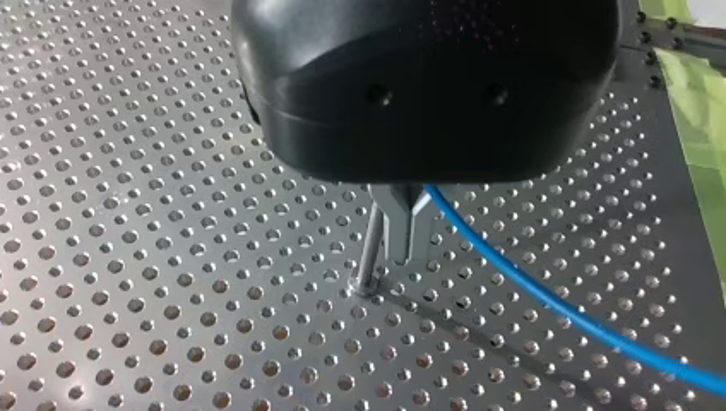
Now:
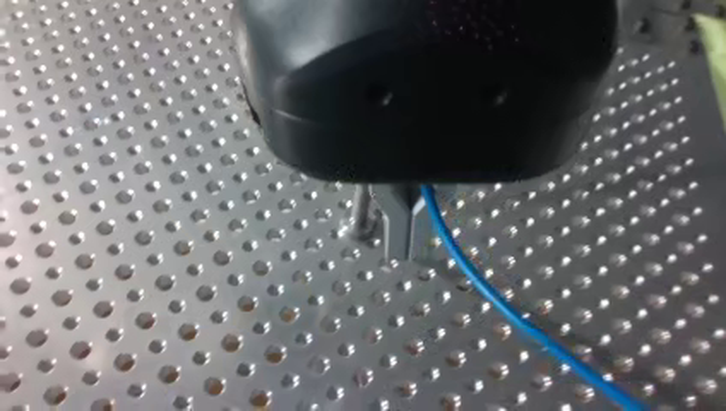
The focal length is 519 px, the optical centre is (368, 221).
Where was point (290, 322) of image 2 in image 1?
[309, 381]
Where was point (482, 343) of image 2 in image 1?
[480, 387]
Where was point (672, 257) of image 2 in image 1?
[641, 292]
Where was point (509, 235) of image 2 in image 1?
[497, 282]
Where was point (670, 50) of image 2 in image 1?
[633, 86]
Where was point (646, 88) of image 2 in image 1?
[612, 126]
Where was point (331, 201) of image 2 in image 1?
[336, 261]
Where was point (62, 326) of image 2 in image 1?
[106, 402]
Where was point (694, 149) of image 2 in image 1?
[657, 185]
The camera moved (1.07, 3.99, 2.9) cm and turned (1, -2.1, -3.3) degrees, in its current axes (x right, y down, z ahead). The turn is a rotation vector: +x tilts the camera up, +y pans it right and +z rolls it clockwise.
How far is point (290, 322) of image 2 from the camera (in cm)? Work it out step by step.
Same point in image 1: (309, 381)
Lens distortion: small
Corrected for the turn = (309, 381) rotated by (-1, 2.1, 3.3) degrees = (319, 387)
Disparity in y = 387 - 322 = 65 px
Pixels from centre = 387 - 221 = 166 px
Depth = (focal length * move down - pixels from centre * move ahead) / disparity = (519 * 3.99 - 166 * 2.9) / 65 = (2070.81 - 481.4) / 65 = 1589.41 / 65 = 24.5 cm
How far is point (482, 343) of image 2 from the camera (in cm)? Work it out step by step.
Same point in image 1: (480, 387)
Lens distortion: small
Corrected for the turn = (480, 387) rotated by (-1, 2.1, 3.3) degrees = (491, 405)
Disparity in y = 405 - 343 = 62 px
Pixels from centre = 405 - 221 = 184 px
Depth = (focal length * move down - pixels from centre * move ahead) / disparity = (519 * 3.99 - 184 * 2.9) / 62 = (2070.81 - 533.6) / 62 = 1537.21 / 62 = 24.8 cm
